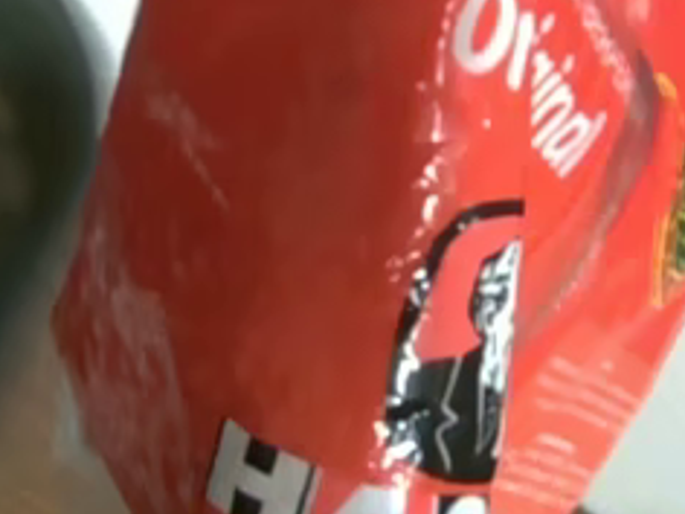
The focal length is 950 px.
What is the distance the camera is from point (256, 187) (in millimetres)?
69

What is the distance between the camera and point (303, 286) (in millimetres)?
66

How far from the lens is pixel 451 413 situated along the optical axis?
6.6cm

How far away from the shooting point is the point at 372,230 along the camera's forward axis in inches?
2.56

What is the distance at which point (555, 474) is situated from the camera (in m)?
0.10

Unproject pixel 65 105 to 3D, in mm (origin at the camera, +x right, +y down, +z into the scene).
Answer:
(-104, -57, 355)

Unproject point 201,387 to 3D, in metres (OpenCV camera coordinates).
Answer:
(-0.010, 0.010, 0.069)

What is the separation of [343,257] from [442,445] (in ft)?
0.05

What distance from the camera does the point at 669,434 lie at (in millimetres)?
796

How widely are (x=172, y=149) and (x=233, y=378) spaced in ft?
0.06

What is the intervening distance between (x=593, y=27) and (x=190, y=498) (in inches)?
1.93

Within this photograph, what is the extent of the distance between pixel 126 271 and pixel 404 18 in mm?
30

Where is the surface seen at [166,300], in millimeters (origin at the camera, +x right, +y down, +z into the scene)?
(-13, 3, 72)

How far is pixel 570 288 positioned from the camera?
92 mm

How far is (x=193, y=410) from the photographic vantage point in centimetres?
7.0

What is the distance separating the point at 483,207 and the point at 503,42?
0.01 metres

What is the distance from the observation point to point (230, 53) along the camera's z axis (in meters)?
0.07
